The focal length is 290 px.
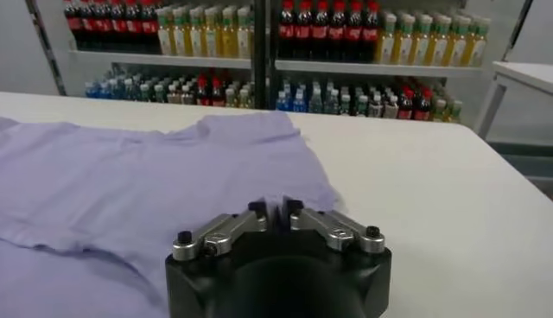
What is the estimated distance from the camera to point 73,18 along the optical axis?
1.28 metres

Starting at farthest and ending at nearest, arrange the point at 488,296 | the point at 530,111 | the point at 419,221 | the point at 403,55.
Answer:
1. the point at 530,111
2. the point at 403,55
3. the point at 419,221
4. the point at 488,296

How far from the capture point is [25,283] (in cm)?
22.9

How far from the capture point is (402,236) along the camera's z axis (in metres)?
0.29

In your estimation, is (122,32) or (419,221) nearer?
(419,221)

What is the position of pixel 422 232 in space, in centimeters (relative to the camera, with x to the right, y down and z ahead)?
(14.7, 7.1, 29.2)

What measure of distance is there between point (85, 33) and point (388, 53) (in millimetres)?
1368

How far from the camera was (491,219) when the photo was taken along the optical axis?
0.31m

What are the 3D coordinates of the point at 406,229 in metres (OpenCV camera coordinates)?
(0.131, 0.069, 0.295)

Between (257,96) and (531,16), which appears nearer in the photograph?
(257,96)

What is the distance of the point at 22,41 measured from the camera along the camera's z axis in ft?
6.35

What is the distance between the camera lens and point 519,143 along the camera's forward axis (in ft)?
6.58

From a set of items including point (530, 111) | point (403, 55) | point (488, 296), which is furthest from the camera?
point (530, 111)

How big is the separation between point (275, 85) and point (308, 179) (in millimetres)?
1060

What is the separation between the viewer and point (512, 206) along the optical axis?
33.0 cm

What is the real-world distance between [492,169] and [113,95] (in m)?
1.56

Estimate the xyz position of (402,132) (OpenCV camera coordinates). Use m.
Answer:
(0.210, -0.051, 0.490)

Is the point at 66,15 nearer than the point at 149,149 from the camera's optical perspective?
No

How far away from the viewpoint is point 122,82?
4.633 ft

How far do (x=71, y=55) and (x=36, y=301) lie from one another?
4.970 feet

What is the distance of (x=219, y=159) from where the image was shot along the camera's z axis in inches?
15.64

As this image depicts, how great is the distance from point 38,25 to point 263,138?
4.555 ft

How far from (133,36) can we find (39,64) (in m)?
1.26
